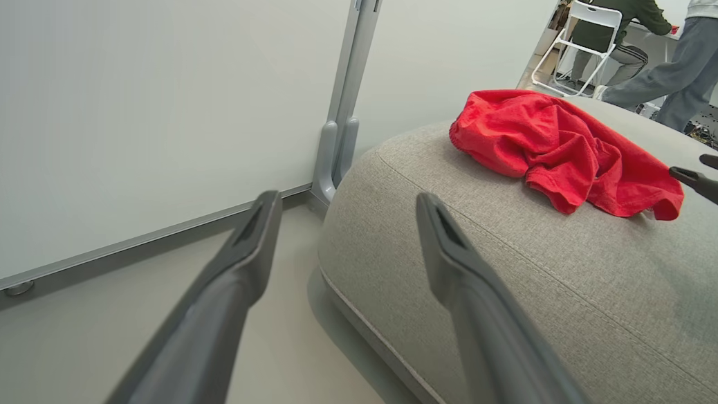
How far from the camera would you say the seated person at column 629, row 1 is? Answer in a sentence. The distance between the lens and the seated person at column 629, row 1 is 2690 mm.
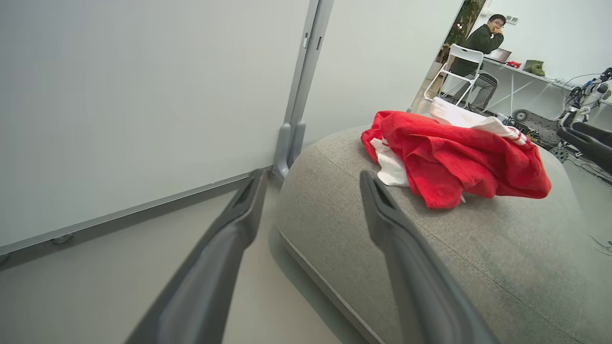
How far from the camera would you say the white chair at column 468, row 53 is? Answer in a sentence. The distance between the lens and the white chair at column 468, row 53 is 2661 mm.
